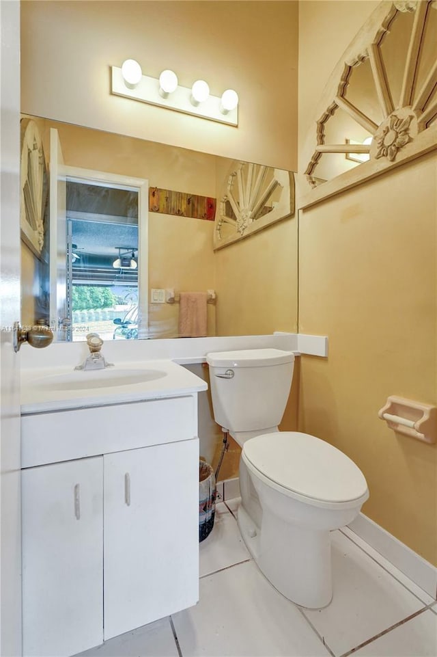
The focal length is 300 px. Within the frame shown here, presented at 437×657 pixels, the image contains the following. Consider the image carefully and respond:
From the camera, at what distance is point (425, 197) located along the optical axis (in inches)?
41.0

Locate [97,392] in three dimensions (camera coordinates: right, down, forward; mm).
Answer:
(-330, 174, 809)

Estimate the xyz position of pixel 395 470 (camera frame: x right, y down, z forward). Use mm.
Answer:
(690, 553, 1149)

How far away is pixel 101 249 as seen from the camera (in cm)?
124

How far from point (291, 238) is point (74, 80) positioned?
1.22 metres

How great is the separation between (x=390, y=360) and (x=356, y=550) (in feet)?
2.66

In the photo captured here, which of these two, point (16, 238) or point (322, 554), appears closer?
point (16, 238)

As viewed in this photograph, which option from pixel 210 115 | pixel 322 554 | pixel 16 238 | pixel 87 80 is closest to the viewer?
pixel 16 238

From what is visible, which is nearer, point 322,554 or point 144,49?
point 322,554

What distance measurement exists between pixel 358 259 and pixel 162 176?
3.15 ft

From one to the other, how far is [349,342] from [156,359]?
0.88 metres

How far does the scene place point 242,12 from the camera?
153cm

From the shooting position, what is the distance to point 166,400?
85 centimetres

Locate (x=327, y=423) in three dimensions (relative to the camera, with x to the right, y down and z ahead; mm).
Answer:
(543, 473, 1473)

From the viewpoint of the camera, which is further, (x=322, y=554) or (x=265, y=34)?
(x=265, y=34)

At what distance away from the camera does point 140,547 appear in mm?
826

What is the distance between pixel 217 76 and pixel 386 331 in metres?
1.48

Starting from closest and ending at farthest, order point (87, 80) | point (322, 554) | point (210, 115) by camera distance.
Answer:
point (322, 554), point (87, 80), point (210, 115)

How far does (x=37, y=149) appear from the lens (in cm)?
114

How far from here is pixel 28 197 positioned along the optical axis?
1.09m

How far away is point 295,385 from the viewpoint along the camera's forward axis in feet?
5.50

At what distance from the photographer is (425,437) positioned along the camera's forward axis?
39.9 inches

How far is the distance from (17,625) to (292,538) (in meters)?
0.81
